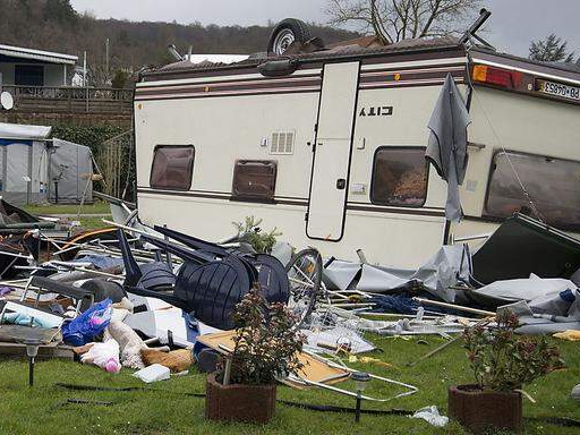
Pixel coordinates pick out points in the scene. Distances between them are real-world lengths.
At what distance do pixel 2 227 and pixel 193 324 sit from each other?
14.9 ft

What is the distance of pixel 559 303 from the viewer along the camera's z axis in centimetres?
828

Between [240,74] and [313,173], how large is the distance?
7.09 ft

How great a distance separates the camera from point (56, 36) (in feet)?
253

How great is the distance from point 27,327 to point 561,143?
20.4 ft

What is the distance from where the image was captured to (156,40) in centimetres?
7473

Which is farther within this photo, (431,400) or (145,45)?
(145,45)

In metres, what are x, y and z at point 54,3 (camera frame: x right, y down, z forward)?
(-20.78, -18.89, 79.09)

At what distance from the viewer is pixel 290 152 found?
11409 millimetres

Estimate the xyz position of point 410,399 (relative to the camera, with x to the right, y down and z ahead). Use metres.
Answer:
(0.80, 1.20, 5.84)

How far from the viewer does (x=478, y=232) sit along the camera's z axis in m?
9.68

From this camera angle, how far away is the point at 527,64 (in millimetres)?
9829

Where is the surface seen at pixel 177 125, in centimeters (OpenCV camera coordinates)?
(-171, -140, 1349)

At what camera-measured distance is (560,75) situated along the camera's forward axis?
10.0 metres

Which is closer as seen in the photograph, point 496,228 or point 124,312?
point 124,312

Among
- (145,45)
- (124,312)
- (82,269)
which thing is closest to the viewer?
(124,312)

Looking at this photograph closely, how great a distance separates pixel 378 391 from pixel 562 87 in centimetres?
528

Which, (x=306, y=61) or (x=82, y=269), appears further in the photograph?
(x=306, y=61)

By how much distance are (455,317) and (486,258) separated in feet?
4.03

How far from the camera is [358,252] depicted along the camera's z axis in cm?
1030

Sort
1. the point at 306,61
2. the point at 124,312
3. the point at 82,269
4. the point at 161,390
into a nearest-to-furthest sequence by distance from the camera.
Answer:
1. the point at 161,390
2. the point at 124,312
3. the point at 82,269
4. the point at 306,61

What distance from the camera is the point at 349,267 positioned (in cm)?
989

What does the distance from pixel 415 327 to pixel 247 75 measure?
212 inches
